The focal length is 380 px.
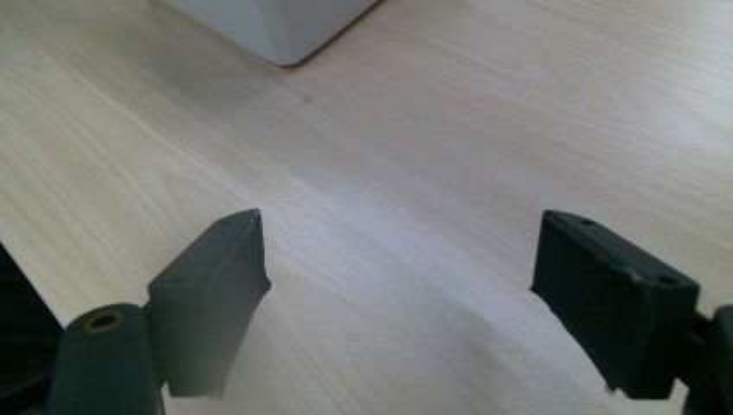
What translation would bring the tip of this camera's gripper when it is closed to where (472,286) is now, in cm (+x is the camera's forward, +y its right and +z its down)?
(3.6, 3.3, 2.5)

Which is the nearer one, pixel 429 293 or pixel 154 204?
pixel 429 293

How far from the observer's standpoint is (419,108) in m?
0.195

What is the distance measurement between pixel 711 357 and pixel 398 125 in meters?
0.150

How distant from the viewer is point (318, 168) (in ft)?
0.593

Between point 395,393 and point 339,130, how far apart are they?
122mm

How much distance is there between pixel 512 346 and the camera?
0.136 meters

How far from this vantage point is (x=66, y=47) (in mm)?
244

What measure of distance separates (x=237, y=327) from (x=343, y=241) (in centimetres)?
8.2

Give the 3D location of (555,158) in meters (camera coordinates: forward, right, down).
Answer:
(0.175, 0.089, -0.023)

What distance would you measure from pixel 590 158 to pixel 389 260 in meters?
0.106

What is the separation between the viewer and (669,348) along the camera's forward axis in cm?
6.7

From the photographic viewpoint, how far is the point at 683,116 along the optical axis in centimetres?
18.1

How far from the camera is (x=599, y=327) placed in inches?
3.02

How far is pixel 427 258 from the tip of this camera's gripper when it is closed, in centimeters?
4.8

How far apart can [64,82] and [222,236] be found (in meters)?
0.224

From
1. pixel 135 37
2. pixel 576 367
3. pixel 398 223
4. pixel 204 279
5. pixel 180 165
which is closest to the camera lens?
pixel 204 279

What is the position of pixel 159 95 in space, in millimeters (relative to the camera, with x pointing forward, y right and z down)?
(214, -118, -64)

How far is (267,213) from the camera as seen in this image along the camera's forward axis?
6.74 inches

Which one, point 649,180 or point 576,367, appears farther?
point 649,180

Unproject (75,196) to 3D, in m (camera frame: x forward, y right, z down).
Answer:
(0.185, -0.144, -0.005)

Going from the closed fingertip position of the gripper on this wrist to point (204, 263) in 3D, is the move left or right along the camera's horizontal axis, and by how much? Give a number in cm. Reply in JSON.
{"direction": "left", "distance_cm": 4.0}

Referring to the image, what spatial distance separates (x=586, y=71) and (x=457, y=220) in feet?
0.381

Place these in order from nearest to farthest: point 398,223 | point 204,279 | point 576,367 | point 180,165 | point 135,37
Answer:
point 204,279
point 576,367
point 398,223
point 180,165
point 135,37

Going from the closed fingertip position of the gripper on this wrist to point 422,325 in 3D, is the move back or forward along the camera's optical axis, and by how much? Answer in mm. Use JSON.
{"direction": "forward", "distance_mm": 30}

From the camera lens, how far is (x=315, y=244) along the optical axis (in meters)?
0.162
